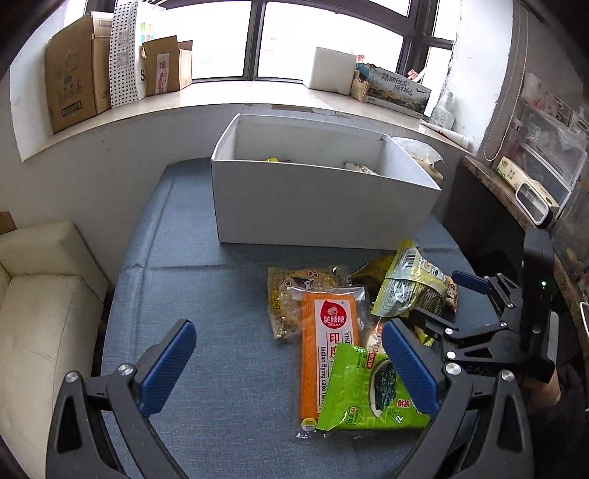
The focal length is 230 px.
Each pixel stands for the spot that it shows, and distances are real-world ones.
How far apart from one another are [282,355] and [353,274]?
0.426 ft

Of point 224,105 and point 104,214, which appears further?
point 104,214

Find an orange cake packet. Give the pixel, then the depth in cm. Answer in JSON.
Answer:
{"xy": [328, 342], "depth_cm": 19.5}

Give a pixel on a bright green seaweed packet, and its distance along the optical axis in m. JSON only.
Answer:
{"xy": [364, 393], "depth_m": 0.156}

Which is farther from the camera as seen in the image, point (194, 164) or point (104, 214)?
point (104, 214)

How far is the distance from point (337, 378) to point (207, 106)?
494 millimetres

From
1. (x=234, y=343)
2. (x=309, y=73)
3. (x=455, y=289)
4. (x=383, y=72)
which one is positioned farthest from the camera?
(x=309, y=73)

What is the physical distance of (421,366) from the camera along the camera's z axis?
7.0cm

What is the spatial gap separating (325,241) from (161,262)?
220 millimetres

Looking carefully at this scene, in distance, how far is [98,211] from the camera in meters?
0.46

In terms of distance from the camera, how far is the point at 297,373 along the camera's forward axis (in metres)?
0.20

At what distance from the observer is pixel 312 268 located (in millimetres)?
285

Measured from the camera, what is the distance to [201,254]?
0.28 meters

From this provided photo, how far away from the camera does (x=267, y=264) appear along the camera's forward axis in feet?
0.92

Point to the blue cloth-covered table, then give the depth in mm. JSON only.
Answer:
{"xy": [205, 295], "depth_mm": 239}

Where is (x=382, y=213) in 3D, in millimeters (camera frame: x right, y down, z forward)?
(117, -54, 269)

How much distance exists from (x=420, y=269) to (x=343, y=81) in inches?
30.63

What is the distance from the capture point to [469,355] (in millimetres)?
125

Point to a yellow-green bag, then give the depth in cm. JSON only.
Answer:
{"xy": [409, 286], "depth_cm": 21.8}

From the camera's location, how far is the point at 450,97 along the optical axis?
525mm

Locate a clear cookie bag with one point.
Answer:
(295, 282)

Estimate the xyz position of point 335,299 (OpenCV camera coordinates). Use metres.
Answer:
(0.045, 0.044, 0.219)

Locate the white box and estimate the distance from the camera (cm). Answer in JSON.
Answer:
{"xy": [316, 206], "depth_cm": 25.7}
